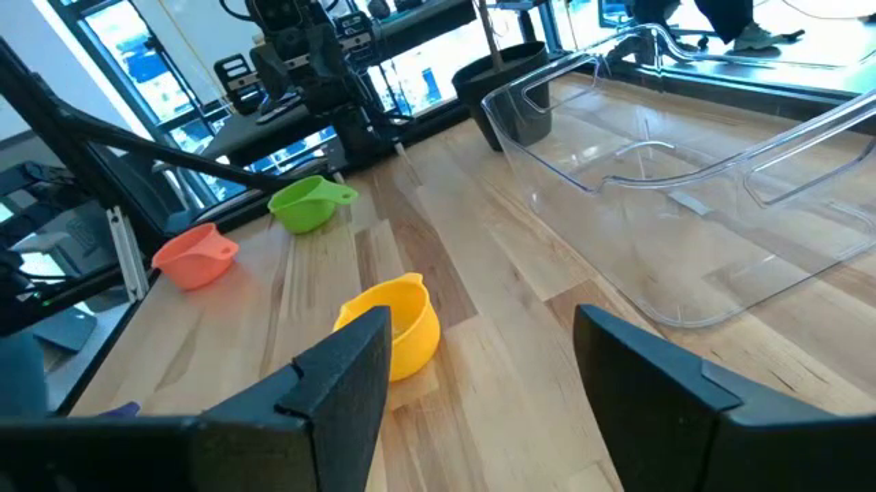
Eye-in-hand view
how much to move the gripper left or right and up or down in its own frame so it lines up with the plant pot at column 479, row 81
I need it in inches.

1.0 in right, then 2.2 in up

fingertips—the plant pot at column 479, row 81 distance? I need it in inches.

approx 17.4 in

